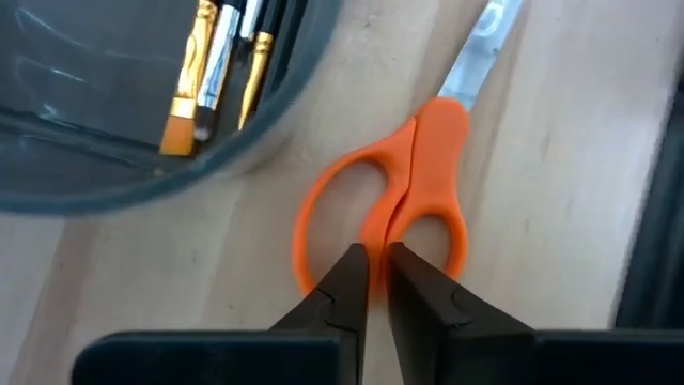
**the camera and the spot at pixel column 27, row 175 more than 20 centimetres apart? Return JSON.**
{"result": false}

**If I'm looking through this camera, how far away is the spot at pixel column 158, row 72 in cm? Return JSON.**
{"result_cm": 10.4}

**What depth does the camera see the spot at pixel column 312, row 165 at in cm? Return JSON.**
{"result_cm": 11.0}

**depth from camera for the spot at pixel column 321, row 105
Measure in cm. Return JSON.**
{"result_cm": 11.0}

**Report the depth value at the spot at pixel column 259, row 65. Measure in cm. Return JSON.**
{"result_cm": 10.3}

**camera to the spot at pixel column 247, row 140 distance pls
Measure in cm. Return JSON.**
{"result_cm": 10.5}

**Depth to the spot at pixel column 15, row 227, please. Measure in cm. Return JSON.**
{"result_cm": 10.0}

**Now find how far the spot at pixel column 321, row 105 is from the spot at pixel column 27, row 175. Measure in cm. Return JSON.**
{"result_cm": 8.9}

